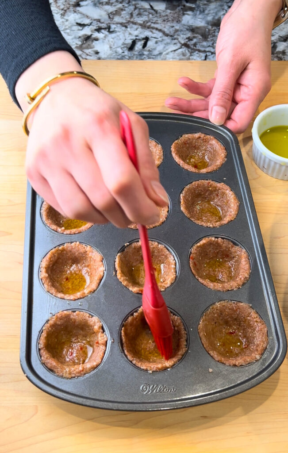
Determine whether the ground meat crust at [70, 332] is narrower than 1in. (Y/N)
N
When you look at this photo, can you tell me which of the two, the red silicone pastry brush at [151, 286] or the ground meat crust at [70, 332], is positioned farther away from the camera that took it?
the ground meat crust
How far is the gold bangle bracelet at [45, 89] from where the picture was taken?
16.7in or so.
